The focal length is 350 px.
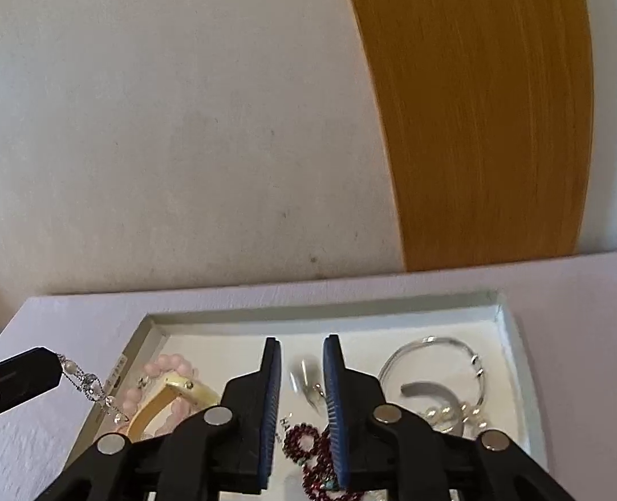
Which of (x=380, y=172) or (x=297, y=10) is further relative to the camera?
(x=380, y=172)

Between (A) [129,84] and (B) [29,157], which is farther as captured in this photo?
(B) [29,157]

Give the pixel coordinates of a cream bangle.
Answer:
(166, 396)

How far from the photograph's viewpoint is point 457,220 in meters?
0.26

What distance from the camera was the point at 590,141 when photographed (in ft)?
0.62

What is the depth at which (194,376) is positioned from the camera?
259mm

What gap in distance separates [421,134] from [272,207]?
14.1cm

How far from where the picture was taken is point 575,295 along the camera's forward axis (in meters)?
0.22

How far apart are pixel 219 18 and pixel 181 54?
1.66 inches

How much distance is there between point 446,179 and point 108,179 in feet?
1.03

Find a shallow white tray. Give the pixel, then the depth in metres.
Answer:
[508,345], 0.197 metres

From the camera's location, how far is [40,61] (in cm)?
23.6

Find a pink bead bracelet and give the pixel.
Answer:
(172, 365)

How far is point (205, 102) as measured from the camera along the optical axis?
0.826ft

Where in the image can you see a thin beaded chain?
(86, 385)

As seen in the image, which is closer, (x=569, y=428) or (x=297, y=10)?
(x=569, y=428)

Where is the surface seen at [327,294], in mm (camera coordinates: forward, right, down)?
(309, 16, 39)

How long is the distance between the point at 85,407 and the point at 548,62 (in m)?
0.46

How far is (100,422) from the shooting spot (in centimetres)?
21.8

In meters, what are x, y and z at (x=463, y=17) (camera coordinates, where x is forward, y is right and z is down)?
(0.167, 0.096, -0.144)

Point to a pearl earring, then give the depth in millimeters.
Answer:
[303, 379], 234 millimeters

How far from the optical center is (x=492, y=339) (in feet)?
0.69
